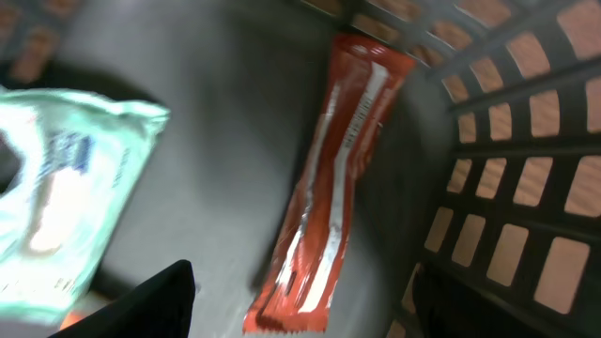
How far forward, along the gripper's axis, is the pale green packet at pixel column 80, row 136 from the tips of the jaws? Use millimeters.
About 62 millimeters
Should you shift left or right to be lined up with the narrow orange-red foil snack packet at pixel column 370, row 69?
Right
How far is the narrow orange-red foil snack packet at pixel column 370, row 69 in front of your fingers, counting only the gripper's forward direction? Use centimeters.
About 12.2 centimeters
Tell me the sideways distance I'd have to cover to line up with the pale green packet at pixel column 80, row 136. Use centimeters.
Left: 10.3 centimeters
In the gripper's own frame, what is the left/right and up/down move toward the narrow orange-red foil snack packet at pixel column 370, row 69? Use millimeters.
Right: 41 millimeters, up: 46 millimeters
